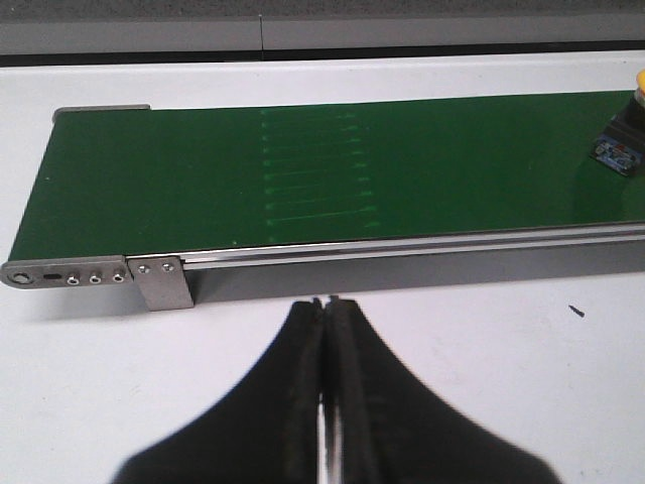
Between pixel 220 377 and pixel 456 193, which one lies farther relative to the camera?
pixel 456 193

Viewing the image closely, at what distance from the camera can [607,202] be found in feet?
1.23

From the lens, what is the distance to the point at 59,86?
1.781 feet

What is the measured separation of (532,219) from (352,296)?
0.15 metres

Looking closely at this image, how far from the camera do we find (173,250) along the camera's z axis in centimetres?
33.4

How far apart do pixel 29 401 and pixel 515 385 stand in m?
0.34

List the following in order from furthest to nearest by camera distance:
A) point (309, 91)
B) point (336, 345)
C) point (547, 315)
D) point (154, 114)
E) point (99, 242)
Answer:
1. point (309, 91)
2. point (154, 114)
3. point (547, 315)
4. point (99, 242)
5. point (336, 345)

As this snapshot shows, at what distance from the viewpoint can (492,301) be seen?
39.8cm

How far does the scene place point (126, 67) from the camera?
0.57 metres

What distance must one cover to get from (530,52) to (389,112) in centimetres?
29.9

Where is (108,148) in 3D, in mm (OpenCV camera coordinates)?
(-170, -56, 393)

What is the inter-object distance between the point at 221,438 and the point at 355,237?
0.932 feet

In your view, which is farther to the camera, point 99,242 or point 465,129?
point 465,129

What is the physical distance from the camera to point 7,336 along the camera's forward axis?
363 millimetres

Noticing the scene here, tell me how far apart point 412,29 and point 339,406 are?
57.5cm

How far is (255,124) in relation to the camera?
16.41 inches

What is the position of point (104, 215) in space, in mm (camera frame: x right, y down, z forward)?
(-154, -3, 350)

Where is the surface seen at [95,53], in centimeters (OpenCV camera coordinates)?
(-26.2, -19.0, 57.3)

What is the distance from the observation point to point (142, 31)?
557 millimetres

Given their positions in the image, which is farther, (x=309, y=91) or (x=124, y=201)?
(x=309, y=91)

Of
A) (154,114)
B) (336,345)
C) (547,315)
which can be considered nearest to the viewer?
(336,345)

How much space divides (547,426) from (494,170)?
187 mm

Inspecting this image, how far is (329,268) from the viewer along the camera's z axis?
412 mm
